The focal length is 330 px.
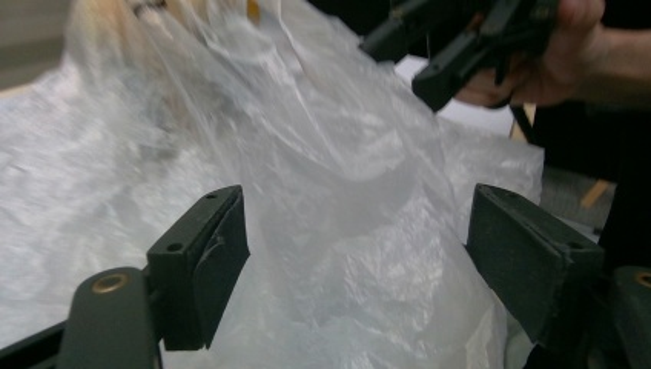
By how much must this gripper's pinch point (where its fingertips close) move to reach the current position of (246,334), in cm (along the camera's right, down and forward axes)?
(-5.6, 8.0, 8.0)

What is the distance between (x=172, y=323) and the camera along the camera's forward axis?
0.065 metres

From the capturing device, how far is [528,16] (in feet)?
0.595

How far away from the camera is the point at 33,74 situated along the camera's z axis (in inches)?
50.58

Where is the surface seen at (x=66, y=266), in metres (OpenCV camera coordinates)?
(-0.170, 0.054, 0.217)

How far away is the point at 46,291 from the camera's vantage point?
0.203m

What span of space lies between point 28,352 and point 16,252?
22.6cm

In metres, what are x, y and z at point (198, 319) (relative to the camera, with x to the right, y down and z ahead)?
(-0.025, 0.027, 0.066)

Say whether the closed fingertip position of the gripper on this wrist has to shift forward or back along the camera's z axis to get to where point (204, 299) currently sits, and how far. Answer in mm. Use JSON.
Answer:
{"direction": "back", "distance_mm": 45}

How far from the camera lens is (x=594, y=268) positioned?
0.066 meters

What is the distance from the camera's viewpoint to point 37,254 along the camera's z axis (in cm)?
22.0

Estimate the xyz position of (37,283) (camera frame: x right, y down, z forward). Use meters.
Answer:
(-0.179, 0.061, 0.206)

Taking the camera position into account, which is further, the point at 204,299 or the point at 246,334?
the point at 246,334

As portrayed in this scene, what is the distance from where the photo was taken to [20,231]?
9.03 inches

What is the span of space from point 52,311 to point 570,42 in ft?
1.139

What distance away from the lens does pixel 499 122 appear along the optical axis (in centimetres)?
44.7

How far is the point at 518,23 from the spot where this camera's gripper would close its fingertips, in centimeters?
15.1

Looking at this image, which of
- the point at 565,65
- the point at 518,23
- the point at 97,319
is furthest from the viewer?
the point at 565,65

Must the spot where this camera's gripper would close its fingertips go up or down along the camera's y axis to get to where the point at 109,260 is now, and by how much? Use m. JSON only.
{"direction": "down", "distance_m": 0.043}

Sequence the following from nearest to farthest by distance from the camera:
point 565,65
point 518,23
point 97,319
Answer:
point 97,319 → point 518,23 → point 565,65

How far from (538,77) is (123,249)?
1.042 feet

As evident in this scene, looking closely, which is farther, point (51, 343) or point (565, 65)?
point (565, 65)

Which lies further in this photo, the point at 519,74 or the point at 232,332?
the point at 519,74

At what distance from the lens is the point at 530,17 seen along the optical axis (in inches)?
7.13

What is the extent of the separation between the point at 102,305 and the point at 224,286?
0.087 ft

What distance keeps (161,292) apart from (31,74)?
5.601 feet
